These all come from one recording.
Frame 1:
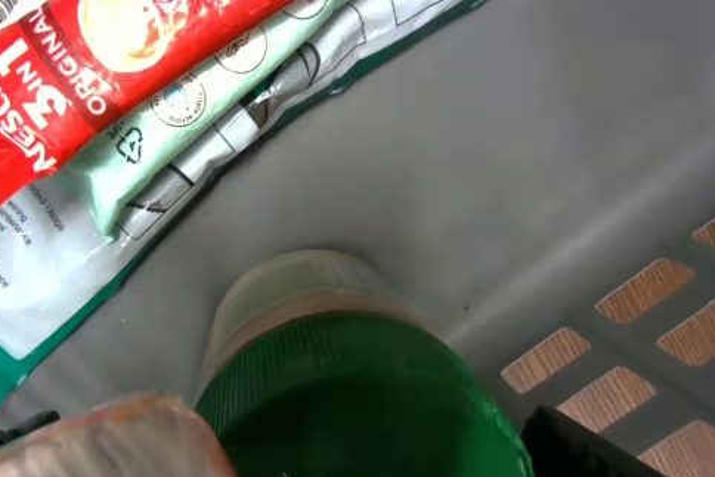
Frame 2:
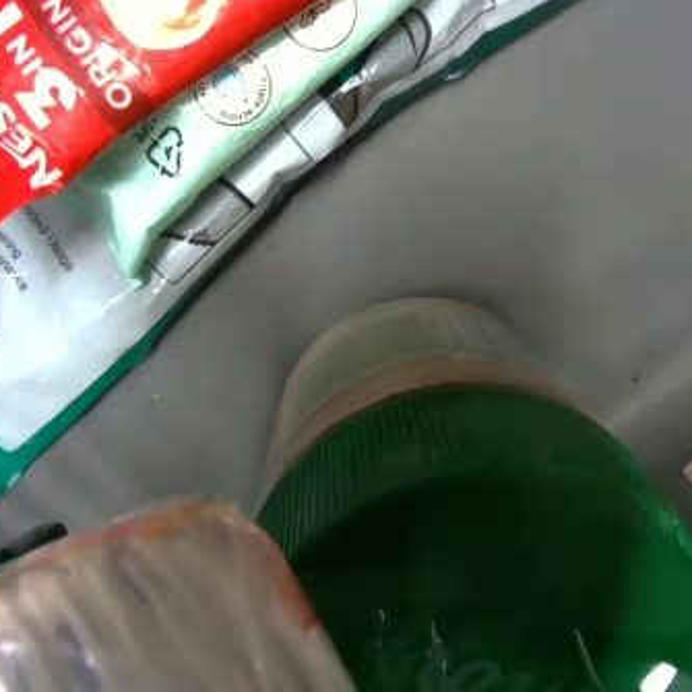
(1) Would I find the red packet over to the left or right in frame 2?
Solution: left
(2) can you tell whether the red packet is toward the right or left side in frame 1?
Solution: left
